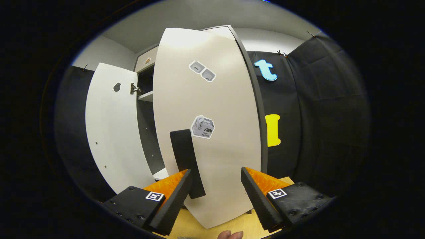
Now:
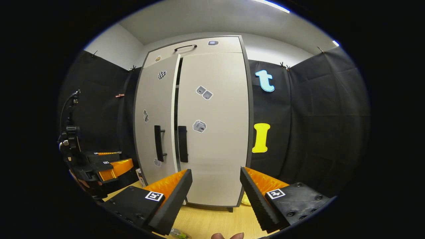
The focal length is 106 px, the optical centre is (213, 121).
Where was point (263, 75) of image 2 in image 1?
[263, 65]
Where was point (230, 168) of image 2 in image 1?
hidden
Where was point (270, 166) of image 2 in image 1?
[286, 159]
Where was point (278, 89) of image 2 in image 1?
[281, 77]
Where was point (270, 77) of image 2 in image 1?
[270, 65]
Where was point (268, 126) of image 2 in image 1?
[278, 116]
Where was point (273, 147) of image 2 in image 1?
[287, 139]
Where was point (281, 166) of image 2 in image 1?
[297, 157]
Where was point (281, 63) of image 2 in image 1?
[278, 51]
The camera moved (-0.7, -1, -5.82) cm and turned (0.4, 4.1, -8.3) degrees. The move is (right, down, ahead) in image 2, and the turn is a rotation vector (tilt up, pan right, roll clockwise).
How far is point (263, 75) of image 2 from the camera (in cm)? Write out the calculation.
Same point in image 1: (263, 65)
Lens distortion: too large to triangulate
Depth by eye ≈ 96.8 cm
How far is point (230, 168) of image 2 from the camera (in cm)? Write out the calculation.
Same point in image 1: hidden, so can't triangulate
Depth by eye ≈ 35.9 cm
